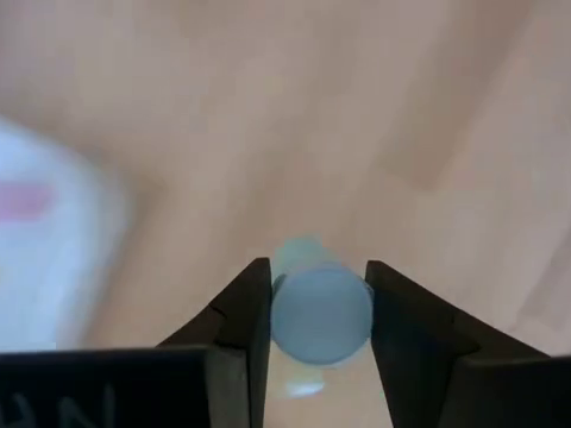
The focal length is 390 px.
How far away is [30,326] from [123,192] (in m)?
0.105

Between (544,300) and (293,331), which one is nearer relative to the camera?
(293,331)

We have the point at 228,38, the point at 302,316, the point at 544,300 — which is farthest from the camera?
the point at 544,300

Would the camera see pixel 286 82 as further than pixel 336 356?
Yes

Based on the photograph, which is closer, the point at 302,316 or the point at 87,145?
the point at 302,316

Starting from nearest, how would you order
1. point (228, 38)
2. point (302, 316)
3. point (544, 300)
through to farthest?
1. point (302, 316)
2. point (228, 38)
3. point (544, 300)

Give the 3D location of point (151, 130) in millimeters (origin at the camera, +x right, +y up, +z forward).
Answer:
(-82, 51, 236)

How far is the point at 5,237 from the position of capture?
23.7 centimetres

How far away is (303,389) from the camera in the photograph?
253 millimetres

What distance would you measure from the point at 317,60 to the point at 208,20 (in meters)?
0.070

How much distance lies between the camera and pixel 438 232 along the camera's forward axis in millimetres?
249

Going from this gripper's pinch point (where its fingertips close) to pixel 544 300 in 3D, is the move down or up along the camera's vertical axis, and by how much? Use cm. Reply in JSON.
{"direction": "down", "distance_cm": 3.8}

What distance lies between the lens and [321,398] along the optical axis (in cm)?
25.4

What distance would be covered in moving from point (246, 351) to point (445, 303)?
4.1cm

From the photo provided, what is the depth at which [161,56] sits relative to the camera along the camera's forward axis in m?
0.233

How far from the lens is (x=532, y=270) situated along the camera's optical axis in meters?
0.253

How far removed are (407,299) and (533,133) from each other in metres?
0.226

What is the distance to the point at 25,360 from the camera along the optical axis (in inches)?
1.44

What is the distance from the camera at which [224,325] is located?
0.229ft

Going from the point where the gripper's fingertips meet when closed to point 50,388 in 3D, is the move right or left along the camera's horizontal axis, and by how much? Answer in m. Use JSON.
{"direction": "left", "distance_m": 0.033}

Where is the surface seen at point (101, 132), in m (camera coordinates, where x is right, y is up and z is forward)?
(-0.112, 0.050, 0.235)

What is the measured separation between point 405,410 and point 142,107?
219 mm

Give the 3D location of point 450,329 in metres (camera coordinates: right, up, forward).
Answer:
(0.029, -0.020, 0.066)

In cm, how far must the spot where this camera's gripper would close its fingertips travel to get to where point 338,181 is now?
14.2

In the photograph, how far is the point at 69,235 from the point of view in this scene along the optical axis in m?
0.239

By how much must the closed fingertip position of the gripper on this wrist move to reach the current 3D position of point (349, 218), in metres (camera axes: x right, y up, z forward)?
(0.030, 0.017, 0.136)

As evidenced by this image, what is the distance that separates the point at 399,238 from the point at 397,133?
67mm
